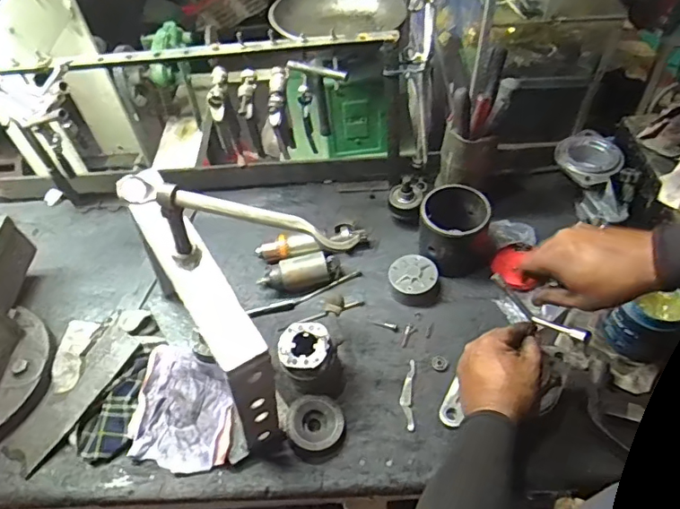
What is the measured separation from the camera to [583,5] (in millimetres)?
897

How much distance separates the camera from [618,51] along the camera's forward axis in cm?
131.9

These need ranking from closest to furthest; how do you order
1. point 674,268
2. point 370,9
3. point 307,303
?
1. point 674,268
2. point 307,303
3. point 370,9

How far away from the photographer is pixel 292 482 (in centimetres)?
71.6

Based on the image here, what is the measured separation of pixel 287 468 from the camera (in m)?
0.730

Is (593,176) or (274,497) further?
(593,176)

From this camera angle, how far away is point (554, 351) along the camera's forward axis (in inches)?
28.15

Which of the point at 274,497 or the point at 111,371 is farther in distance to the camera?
the point at 111,371

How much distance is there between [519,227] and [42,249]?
0.895 metres

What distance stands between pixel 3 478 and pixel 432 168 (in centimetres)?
87.0

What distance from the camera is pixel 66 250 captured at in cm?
100.7

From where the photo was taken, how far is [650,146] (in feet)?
2.855

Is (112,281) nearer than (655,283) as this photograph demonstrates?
No

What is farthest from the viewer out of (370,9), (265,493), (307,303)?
(370,9)

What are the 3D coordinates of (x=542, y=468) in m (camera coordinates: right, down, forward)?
(0.266, 0.282, 0.695)

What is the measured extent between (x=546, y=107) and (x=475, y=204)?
0.950 ft

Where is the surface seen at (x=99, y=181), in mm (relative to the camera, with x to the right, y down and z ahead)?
(-484, -147, 1062)

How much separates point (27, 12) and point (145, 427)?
0.826 meters

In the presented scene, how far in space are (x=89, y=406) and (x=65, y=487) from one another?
11.0 centimetres

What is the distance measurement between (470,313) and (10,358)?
721 mm

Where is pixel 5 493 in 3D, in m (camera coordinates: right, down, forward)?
(-0.460, 0.329, 0.727)

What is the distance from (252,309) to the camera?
34.84 inches

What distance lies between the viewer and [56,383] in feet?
2.655
